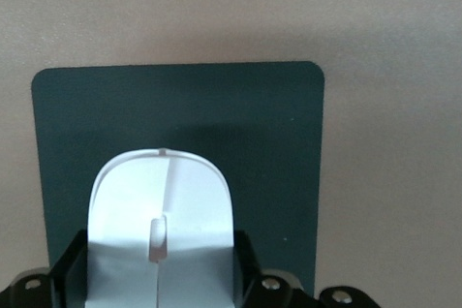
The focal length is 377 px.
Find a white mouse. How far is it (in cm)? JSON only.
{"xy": [159, 243], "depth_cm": 13.5}
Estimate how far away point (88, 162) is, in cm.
21.7
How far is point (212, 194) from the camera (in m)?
0.138
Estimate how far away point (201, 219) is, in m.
0.137
